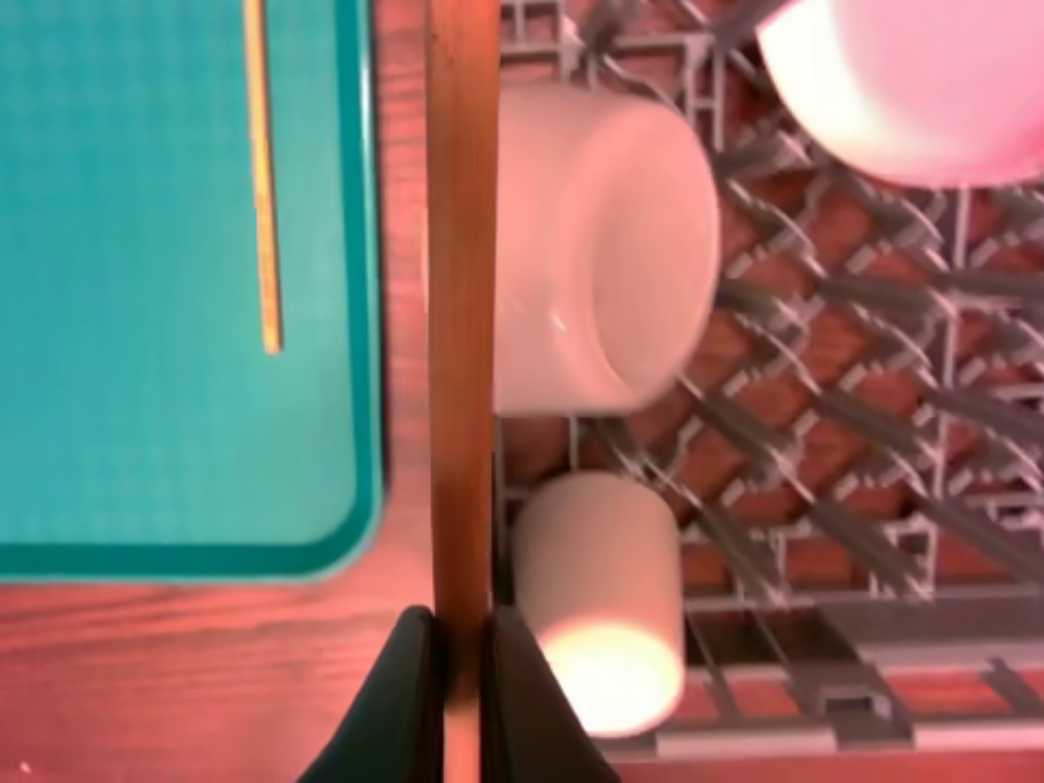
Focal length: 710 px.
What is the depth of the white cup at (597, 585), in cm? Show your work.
Physical span ≈ 10.8 cm
Opposite edges: (590, 472), (607, 737)
Apparent span = √((607 - 590)² + (737 - 472)²) = 266 px
Depth = focal length × physical span / apparent span = 710 × 10.8 / 266 = 28.8 cm
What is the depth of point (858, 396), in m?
0.321
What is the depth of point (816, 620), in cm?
32.9
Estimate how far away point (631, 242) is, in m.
0.212
